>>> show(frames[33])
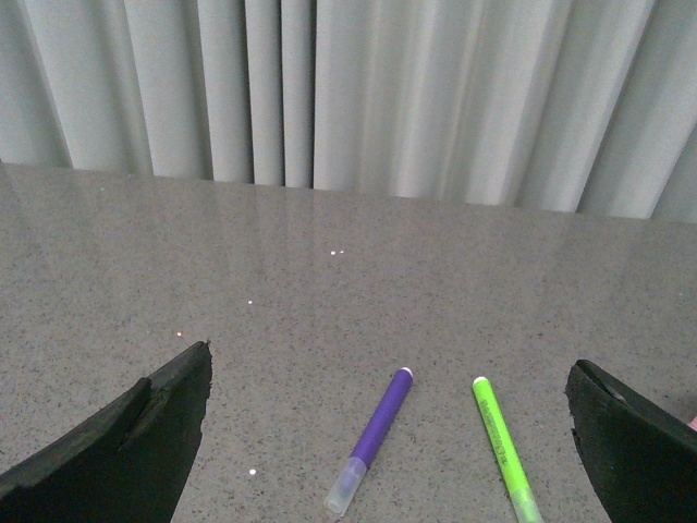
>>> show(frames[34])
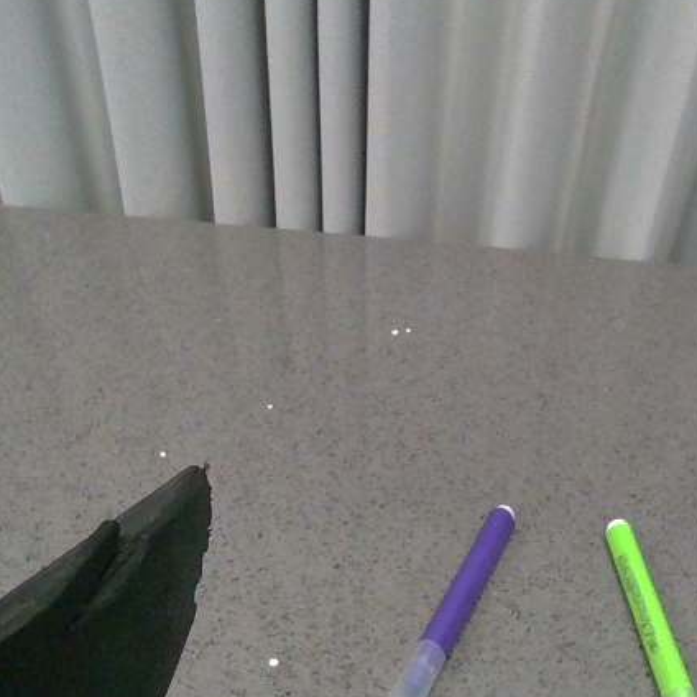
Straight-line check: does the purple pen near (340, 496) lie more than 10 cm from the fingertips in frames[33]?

Yes.

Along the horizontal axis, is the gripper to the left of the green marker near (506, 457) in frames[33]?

Yes.

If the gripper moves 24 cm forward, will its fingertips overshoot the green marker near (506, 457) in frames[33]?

Yes.

